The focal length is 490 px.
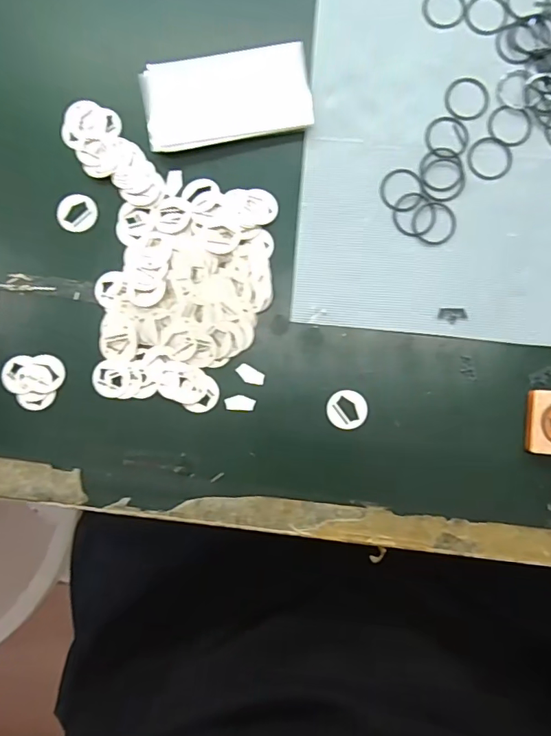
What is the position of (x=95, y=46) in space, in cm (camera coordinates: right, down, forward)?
(-12.5, -22.2, 33.9)

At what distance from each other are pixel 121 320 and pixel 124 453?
6.4 cm

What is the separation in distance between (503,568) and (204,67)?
0.368 meters

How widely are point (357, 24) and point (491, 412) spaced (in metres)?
0.200

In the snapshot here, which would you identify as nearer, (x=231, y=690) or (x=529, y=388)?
(x=529, y=388)

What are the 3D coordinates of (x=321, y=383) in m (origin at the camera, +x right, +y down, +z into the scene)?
(0.022, 0.007, 0.236)

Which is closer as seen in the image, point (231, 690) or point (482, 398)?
point (482, 398)

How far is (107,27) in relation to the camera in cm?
33.8

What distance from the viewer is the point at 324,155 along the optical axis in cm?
23.9

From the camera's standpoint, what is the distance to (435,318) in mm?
233

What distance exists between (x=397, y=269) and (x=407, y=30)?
11.9cm

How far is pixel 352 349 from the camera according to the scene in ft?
0.775

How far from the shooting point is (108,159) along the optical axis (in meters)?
0.241

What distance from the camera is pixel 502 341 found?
0.760 feet

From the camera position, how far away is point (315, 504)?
0.768 feet

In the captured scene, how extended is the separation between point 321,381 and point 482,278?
0.092 m

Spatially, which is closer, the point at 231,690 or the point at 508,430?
the point at 508,430

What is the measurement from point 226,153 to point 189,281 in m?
0.069

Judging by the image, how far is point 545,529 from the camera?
0.758ft

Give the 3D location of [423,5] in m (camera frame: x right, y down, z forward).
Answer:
(0.073, -0.178, 0.241)

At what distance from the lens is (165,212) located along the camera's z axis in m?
0.239
